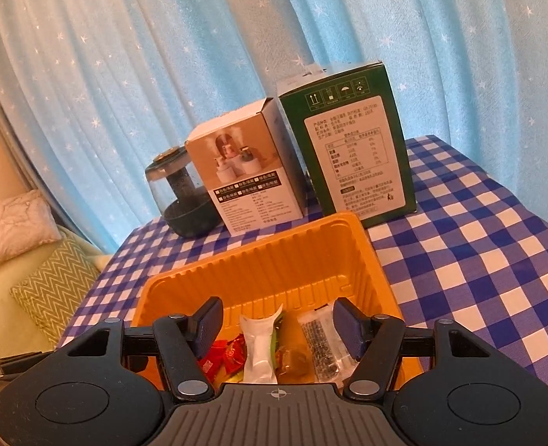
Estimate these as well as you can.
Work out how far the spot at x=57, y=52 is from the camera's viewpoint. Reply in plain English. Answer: About 26.8 in.
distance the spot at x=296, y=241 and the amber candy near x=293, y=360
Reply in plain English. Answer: Roughly 5.0 in.
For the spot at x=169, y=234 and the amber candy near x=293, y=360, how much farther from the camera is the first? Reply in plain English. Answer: By about 14.7 in.
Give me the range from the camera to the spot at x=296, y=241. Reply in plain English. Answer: Roughly 12.6 in from the viewpoint.
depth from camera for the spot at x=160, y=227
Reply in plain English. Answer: Close to 26.9 in.
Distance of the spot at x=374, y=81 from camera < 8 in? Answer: no
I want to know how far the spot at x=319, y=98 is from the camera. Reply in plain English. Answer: I'd estimate 11.9 in.
